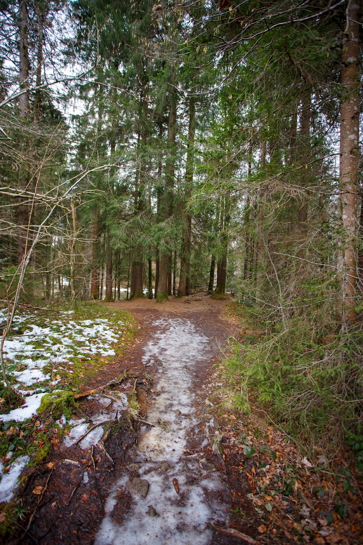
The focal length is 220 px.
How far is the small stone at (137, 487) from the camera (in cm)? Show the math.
Opposite edges: (126, 482), (148, 490)
True span ≈ 24.2 cm
Span in pixels = sqrt((148 - 126)^2 + (490 - 482)^2) = 23 px
Depth = focal length * true span / span in pixels = 220 * 24.2 / 23 = 231.5 cm
